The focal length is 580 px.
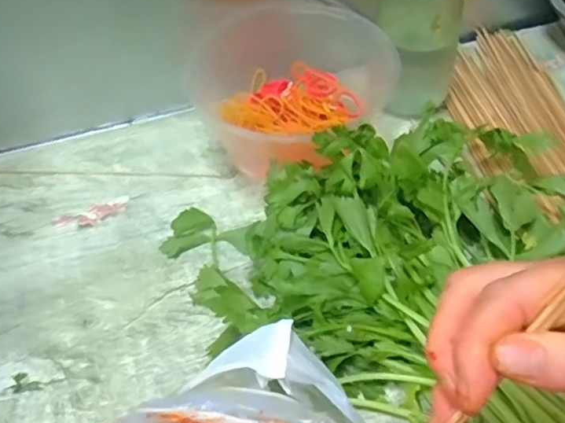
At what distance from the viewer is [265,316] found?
37.9 cm

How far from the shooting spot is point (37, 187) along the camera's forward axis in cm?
51.8

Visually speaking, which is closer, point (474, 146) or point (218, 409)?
point (218, 409)

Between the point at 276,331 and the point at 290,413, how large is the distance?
46 millimetres

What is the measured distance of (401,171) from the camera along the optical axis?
1.337 ft

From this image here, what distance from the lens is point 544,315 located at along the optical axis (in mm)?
212

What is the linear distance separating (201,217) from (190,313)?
8.5cm

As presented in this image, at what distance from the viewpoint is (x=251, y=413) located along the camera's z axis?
0.314 m

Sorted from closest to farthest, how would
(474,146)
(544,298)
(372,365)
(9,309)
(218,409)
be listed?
(544,298), (218,409), (372,365), (9,309), (474,146)

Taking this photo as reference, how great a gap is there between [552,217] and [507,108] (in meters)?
0.132

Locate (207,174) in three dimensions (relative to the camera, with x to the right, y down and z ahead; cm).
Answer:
(-6.7, -3.3, 51.9)

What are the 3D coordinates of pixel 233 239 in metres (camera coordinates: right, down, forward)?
(-0.040, 0.023, 0.472)

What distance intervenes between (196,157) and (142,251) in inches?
4.34

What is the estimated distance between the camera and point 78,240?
0.480 m

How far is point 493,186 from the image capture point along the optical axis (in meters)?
0.442

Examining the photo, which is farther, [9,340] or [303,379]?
[9,340]

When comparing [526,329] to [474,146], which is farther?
[474,146]

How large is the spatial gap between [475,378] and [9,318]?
36.0 cm

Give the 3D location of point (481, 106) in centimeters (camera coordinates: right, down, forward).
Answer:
(18.9, -10.0, 54.6)

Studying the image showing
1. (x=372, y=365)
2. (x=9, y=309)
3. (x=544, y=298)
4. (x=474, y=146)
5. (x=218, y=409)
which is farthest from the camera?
(x=474, y=146)

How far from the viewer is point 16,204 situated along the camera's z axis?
0.507 meters

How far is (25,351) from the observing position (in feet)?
1.377

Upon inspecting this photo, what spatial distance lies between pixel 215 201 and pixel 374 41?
7.54 inches
